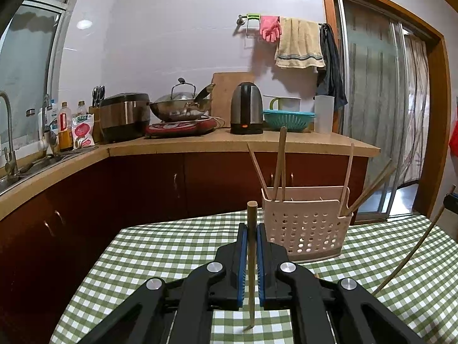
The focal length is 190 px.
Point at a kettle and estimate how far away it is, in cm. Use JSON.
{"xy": [246, 109], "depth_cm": 77.1}
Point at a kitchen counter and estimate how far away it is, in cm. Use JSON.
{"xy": [240, 142], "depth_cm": 65.7}
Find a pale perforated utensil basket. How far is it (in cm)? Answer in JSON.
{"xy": [306, 227], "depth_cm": 34.3}
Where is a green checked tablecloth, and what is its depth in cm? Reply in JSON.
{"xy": [158, 262], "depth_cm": 35.8}
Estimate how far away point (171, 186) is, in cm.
72.2
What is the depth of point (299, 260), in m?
0.374
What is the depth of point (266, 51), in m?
1.035
